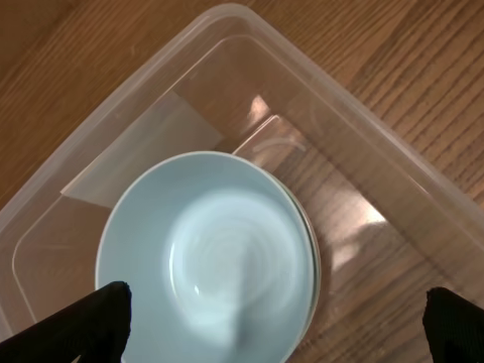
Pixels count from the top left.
To be in line with the blue bowl at [206, 247], the fingertips should slide 4.7 cm left.
Counting only the direction the gripper points, the blue bowl at [206, 247] is ahead of the jaw tips by 10.1 cm.
